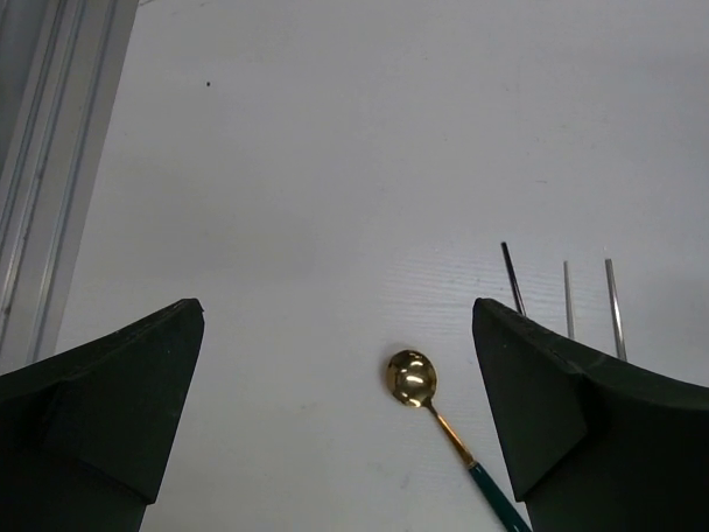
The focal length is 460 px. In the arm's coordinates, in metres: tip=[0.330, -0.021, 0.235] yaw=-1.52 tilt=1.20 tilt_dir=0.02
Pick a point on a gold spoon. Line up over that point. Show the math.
Gold spoon: at (409, 373)
Going straight down, the gripper lands at: (322, 363)
Gap right in the picture ≈ 0.065 m
Gap up in the picture ≈ -0.009 m
Picture right, in the arm's axes = (cos(yaw), sin(yaw)) = (cos(-1.52), sin(-1.52)) = (0.051, -0.999)
Picture up, in the arm's axes = (-sin(yaw), cos(yaw)) = (0.999, 0.051)
Move = gap right * picture right + gap up * picture up = 0.065 * (0.051, -0.999) + (-0.009) * (0.999, 0.051) = (-0.006, -0.065) m
Goal = tip + move = (0.330, -0.021) + (-0.006, -0.065) = (0.324, -0.086) m
Distance to move = sqrt((-0.006)^2 + (-0.065)^2) = 0.065 m
Lined up before the move (within 0.02 m)? 0.065 >= 0.02, so no
